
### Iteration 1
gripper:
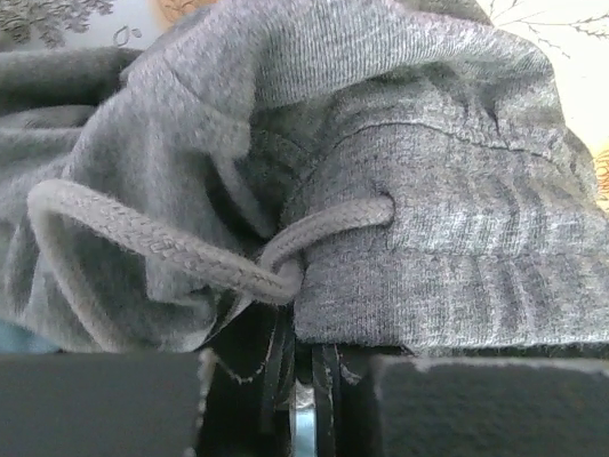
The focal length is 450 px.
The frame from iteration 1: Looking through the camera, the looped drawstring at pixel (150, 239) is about 3.5 inches away.
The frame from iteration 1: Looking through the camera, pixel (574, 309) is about 2.9 inches away.

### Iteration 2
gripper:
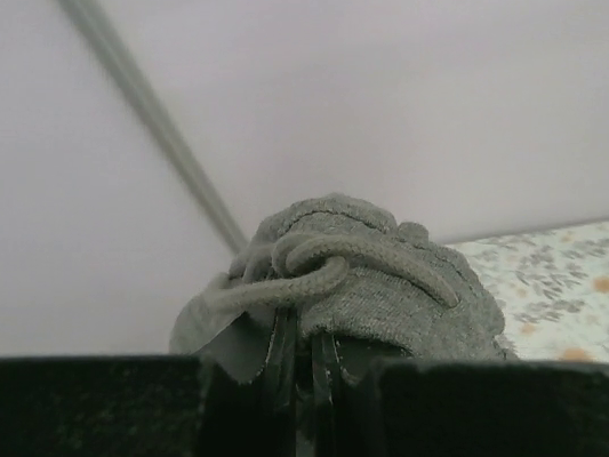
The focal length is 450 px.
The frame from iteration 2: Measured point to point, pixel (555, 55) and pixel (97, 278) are 23.0 inches apart.
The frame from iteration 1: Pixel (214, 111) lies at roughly 3.8 inches from the camera.
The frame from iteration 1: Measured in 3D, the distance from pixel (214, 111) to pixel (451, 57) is 2.1 inches.
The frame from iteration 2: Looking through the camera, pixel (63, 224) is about 17.9 inches away.
